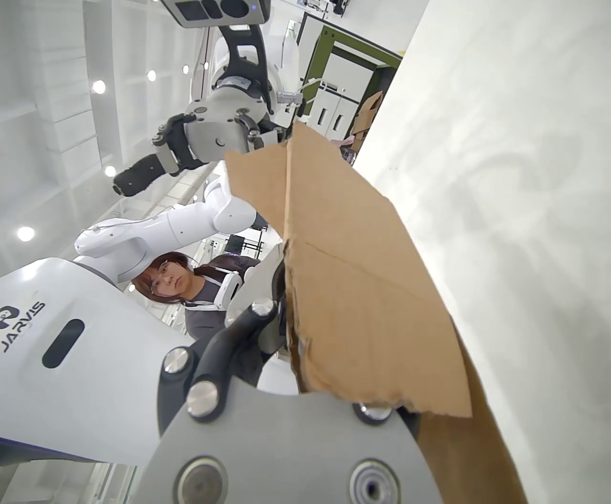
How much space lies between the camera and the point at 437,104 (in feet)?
1.086

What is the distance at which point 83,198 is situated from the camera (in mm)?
4114

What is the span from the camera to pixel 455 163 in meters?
0.277

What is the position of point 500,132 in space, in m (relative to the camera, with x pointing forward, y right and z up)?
(0.222, 0.218, 0.117)

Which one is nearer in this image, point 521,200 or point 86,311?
point 521,200

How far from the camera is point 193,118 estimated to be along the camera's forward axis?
0.604 feet

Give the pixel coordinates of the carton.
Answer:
(343,287)

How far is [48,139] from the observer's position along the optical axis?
3.323 meters

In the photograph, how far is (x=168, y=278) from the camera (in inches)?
35.01

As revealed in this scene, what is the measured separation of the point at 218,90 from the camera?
205mm

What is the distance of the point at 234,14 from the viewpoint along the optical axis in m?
0.140

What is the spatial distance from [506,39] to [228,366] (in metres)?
0.410

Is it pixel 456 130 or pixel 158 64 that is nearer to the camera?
pixel 456 130

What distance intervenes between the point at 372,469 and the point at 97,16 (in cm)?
580.9

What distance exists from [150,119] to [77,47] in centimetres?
183.6

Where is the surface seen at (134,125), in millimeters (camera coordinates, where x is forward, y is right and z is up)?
(4671, -3401, 2474)

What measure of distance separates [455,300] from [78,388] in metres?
0.486

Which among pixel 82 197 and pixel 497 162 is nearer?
pixel 497 162
